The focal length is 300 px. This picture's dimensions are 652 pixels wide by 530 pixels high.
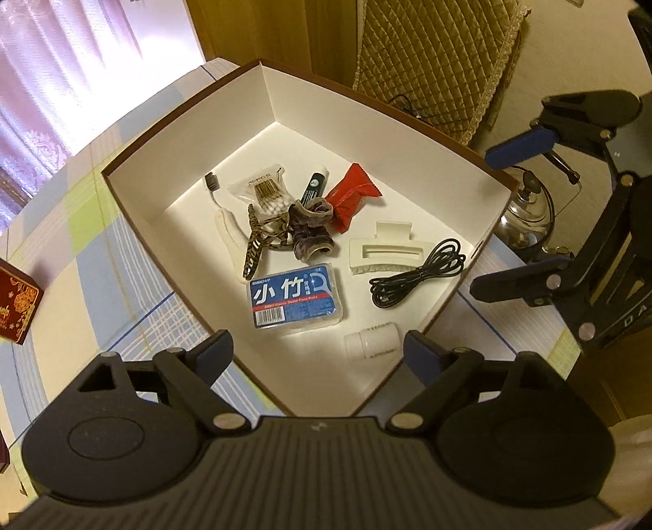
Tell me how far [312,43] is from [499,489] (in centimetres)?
94.5

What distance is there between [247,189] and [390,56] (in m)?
0.64

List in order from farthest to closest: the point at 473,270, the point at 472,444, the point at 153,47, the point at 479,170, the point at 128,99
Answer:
the point at 128,99, the point at 153,47, the point at 473,270, the point at 479,170, the point at 472,444

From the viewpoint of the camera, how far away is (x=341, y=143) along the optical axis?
1.184ft

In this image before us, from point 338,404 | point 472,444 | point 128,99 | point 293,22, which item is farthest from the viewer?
point 128,99

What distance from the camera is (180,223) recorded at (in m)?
0.36

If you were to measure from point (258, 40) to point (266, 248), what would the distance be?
1.956 ft

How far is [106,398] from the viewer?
0.06 metres

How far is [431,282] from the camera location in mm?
303

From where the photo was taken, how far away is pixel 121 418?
0.170ft

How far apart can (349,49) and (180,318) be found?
93.2cm

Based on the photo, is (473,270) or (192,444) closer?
(192,444)

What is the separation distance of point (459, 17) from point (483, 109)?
0.23 m

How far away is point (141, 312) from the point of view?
321 mm

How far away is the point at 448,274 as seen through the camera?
0.879ft

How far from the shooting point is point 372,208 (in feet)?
1.14

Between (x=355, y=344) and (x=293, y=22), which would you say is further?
(x=293, y=22)

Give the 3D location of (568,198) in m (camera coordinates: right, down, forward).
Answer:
(0.609, -0.152, 0.545)

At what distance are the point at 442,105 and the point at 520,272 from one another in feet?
2.33

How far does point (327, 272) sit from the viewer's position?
28.7 centimetres

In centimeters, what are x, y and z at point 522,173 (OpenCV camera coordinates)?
(43.7, -18.9, 52.9)

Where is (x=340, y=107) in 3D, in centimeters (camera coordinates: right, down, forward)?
(2.3, -17.0, 30.7)

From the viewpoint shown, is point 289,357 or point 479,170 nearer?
point 479,170
